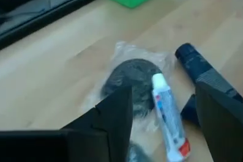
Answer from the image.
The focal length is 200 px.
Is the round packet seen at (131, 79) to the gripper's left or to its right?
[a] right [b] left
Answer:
b
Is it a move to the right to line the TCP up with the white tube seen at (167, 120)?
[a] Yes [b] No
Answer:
a
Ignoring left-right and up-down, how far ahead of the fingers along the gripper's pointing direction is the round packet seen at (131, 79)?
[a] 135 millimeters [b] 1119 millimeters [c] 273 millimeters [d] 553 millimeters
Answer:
a
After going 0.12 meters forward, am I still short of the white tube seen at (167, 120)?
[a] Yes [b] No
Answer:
b
